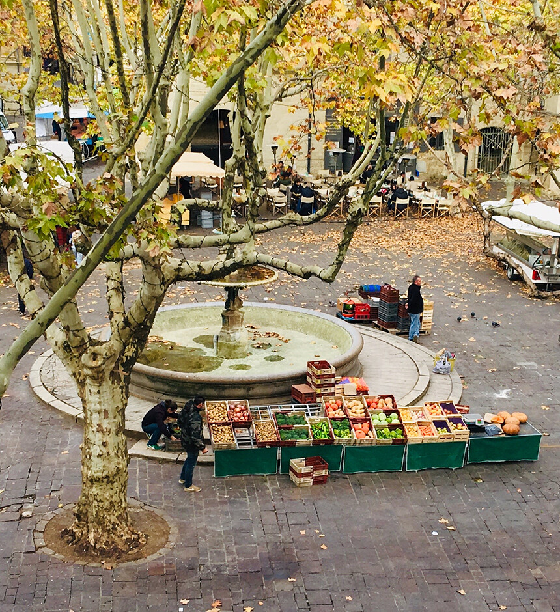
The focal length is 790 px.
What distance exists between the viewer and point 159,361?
14438mm

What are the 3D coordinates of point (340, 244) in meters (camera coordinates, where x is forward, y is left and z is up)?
(10.05, -0.77, 0.78)

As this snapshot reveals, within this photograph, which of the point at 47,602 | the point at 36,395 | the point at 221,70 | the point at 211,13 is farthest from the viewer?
the point at 36,395

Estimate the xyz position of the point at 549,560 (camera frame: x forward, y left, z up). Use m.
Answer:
(9.38, -3.20, -3.03)

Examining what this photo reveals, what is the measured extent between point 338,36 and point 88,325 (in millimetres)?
8591

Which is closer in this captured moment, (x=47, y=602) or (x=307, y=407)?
(x=47, y=602)

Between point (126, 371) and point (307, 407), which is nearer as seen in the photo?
point (126, 371)

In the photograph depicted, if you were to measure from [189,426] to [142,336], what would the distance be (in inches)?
78.6

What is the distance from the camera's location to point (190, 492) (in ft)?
35.1

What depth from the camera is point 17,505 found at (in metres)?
10.2

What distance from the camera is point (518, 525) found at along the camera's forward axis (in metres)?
10.2

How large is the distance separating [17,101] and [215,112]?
22.5 m

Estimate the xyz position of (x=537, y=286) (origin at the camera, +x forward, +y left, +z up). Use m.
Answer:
(21.12, -6.88, 0.51)

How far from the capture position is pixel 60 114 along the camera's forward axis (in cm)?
3438

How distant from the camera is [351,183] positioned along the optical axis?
1113cm

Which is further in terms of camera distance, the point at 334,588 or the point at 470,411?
the point at 470,411

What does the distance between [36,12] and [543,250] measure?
1426 cm

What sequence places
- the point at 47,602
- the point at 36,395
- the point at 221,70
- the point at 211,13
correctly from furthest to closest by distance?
the point at 36,395 → the point at 221,70 → the point at 47,602 → the point at 211,13

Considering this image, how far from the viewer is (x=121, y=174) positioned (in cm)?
976

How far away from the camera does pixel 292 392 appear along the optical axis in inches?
497

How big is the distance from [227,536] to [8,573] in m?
2.55

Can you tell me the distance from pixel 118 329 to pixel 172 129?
254cm

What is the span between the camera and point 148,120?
535 inches
